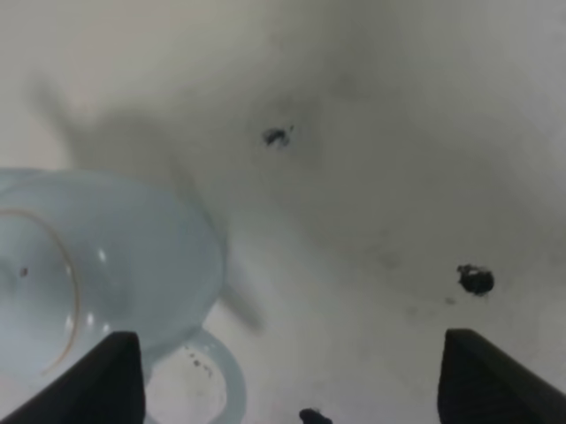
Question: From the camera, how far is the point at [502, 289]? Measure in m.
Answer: It's roughly 0.166 m from the lens.

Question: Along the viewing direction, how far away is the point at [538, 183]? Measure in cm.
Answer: Close to 15.9 cm.

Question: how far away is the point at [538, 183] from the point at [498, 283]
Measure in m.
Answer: 0.033 m or so.

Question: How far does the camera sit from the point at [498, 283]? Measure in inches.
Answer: It's about 6.5 in away.

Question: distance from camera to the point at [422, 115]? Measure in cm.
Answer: Its depth is about 17.3 cm.

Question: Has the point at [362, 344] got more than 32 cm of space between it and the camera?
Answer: No

